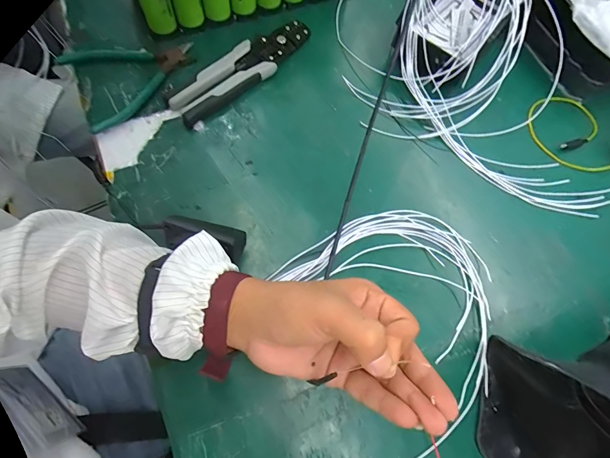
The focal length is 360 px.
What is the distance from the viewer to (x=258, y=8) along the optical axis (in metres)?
0.47

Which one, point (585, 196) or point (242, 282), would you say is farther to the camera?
point (585, 196)

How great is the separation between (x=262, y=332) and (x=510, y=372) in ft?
0.78

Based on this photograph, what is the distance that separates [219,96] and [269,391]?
31.2 cm

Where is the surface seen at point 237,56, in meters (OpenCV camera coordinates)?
(-0.080, -0.206, 0.426)

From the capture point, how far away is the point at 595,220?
396mm

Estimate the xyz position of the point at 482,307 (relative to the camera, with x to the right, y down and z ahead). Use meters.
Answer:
(0.176, 0.077, 0.354)

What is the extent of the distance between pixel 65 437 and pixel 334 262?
308 millimetres

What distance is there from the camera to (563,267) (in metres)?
0.38

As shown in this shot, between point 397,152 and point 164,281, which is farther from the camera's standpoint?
point 397,152

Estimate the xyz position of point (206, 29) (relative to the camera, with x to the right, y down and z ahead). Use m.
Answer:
(-0.120, -0.245, 0.438)

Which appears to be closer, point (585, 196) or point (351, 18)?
point (585, 196)

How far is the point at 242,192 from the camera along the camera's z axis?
1.244ft

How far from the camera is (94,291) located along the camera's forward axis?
262 mm

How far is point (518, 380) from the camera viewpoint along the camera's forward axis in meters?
0.32

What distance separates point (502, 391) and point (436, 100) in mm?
316

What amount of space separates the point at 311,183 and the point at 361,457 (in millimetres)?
260

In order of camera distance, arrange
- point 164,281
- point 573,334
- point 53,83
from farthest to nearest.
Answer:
point 53,83
point 573,334
point 164,281

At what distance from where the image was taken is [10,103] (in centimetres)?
51.2

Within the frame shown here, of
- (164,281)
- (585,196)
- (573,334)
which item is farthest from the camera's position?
(585,196)

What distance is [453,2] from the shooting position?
46.9 centimetres

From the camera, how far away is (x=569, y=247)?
1.264 feet

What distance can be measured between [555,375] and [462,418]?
0.09m
